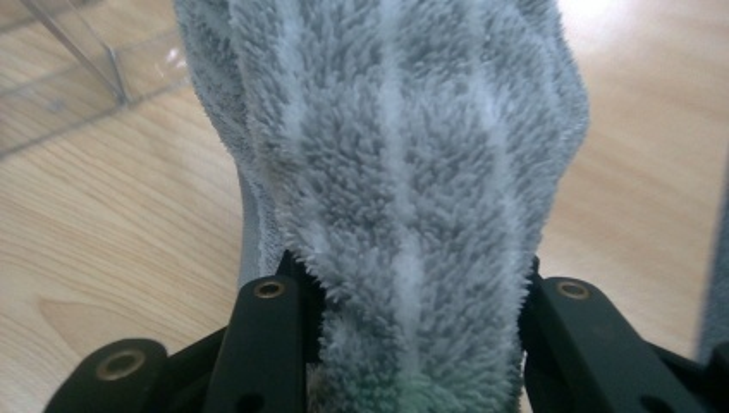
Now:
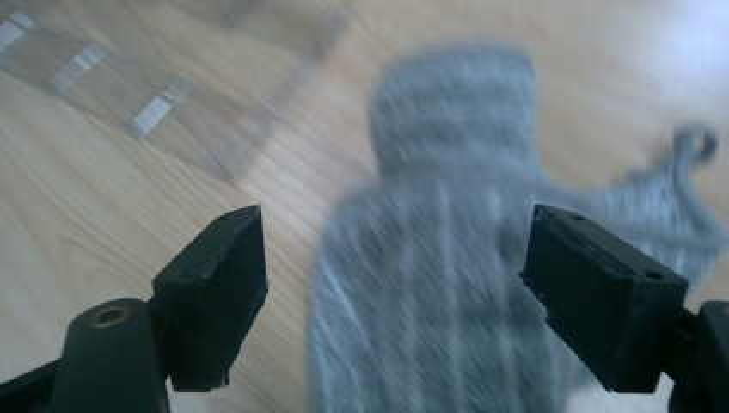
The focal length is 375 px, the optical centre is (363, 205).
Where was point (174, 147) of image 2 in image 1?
[58, 130]
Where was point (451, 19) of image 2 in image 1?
out of view
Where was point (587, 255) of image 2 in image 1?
on the gripper
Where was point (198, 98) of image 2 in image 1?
[78, 80]
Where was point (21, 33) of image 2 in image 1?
out of view
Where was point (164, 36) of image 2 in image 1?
[26, 22]
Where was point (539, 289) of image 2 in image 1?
on the gripper
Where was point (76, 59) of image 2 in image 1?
out of view
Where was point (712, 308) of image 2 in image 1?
on the gripper
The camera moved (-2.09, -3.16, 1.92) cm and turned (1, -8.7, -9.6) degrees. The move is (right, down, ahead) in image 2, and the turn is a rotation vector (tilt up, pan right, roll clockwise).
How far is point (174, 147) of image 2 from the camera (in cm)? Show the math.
In image 1: (58, 130)
Lens distortion: small
Without the rotation = (58, 130) rotated by (-1, 8.7, 9.6) degrees = (157, 103)
Parallax in y = 103 − 147 = -44 px
Pixels from centre = 103 − 205 = -102 px
Depth = (focal length × move down − pixels from centre × move ahead) ÷ parallax = (375 × (-3.16) − (-102) × 1.92) ÷ (-44) = (-1185 − (-195.84)) ÷ (-44) = -989.16 ÷ (-44) = 22.5 cm
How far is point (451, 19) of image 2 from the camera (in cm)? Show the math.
In image 1: out of view, so can't triangulate
Depth by eye ≈ 24.5 cm
